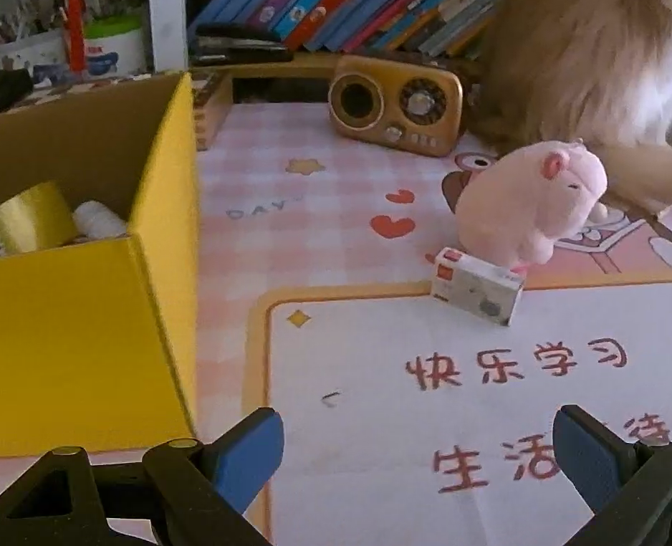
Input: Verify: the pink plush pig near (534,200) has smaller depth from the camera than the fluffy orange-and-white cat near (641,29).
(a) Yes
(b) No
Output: a
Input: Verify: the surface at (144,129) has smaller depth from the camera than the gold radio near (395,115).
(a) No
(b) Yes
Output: b
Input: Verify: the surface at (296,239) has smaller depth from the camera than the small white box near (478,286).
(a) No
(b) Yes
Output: a
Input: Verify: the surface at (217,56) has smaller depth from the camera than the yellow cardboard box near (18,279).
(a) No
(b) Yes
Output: a
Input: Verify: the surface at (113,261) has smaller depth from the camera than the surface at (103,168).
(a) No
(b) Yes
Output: b
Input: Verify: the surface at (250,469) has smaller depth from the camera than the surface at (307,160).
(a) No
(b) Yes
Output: b
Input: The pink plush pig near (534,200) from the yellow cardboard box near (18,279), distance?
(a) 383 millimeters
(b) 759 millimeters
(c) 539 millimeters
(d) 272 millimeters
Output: d
